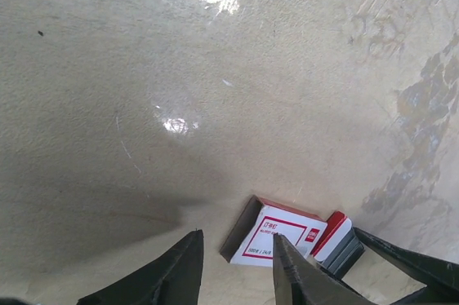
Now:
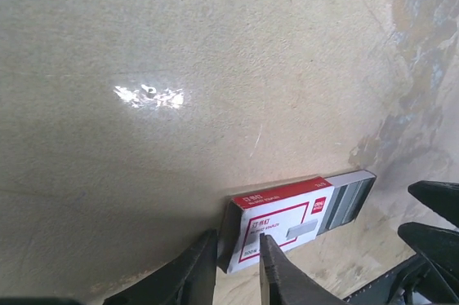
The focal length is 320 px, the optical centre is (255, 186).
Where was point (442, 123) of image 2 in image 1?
[440, 178]
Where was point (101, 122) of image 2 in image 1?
[213, 181]
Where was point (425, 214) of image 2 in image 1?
[430, 251]
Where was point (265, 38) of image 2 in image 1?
[311, 129]
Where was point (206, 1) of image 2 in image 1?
[281, 112]
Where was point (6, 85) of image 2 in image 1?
[175, 163]
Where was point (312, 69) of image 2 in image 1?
[339, 145]
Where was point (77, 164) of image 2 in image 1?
[195, 205]
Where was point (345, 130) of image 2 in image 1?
[359, 184]
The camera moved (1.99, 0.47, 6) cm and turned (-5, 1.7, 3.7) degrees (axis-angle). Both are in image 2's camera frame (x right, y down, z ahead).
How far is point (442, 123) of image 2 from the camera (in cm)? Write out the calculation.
In image 1: (440, 178)
Lens distortion: small
Without the rotation = (440, 178) rotated by (5, -1.7, -3.7) degrees = (427, 139)
Disparity in y = 139 - 123 = 16 px
Pixels from centre = 139 - 186 = -47 px
Depth = (focal length * move down - pixels from centre * move ahead) / disparity = (320 * 0.47 - (-47) * 6) / 16 = (150.4 - (-282)) / 16 = 432.4 / 16 = 27.0 cm
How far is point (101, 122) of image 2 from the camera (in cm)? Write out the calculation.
In image 1: (213, 181)
Lens distortion: small
Without the rotation = (213, 181) rotated by (5, -1.7, -3.7) degrees = (202, 156)
Disparity in x = 202 - 101 = 101 px
Pixels from centre = 202 - 255 = -53 px
Depth = (focal length * move right - pixels from centre * move ahead) / disparity = (320 * 1.99 - (-53) * 6) / 101 = (636.8 - (-318)) / 101 = 954.8 / 101 = 9.5 cm
